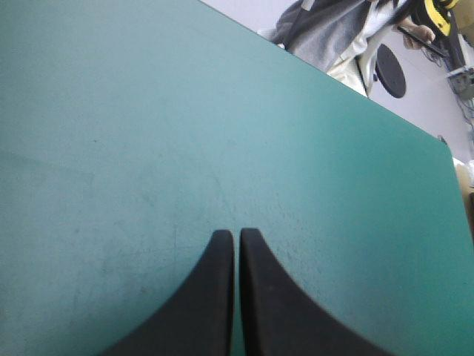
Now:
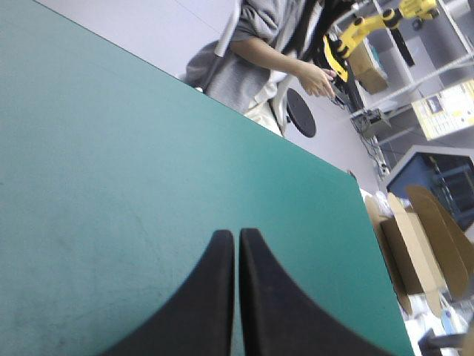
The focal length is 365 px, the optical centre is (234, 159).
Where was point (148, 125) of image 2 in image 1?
[229, 85]
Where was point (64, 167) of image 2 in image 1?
[150, 126]
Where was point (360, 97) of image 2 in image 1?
[462, 53]
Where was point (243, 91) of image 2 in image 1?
[330, 47]
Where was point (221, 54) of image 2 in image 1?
[307, 8]
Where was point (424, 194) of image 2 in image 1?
out of view
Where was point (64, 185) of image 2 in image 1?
[149, 143]
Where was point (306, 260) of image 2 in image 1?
[385, 234]
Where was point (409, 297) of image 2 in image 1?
out of view
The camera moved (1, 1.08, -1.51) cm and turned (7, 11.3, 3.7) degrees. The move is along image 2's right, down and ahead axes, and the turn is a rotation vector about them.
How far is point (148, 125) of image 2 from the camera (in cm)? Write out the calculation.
Match in image 1: (229, 85)
Lens distortion: small
With the camera's turn undone = (229, 85) rotated by (-7, -11.3, -3.7) degrees = (153, 132)
Parallax in y = 132 − 125 = 7 px, too small to triangulate
Depth by eye ≈ 50.2 cm
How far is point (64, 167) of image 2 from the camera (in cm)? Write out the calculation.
Match in image 1: (150, 126)
Lens distortion: small
With the camera's turn undone = (150, 126) rotated by (-7, -11.3, -3.7) degrees = (69, 178)
Parallax in y = 178 − 167 = 11 px
Pixels from centre = 178 − 159 = 19 px
Depth = (focal length × move down − pixels from centre × move ahead) ÷ parallax = (365 × 1.08 − 19 × (-1.51)) ÷ 11 = (394.2 − (-28.69)) ÷ 11 = 422.89 ÷ 11 = 38.4 cm
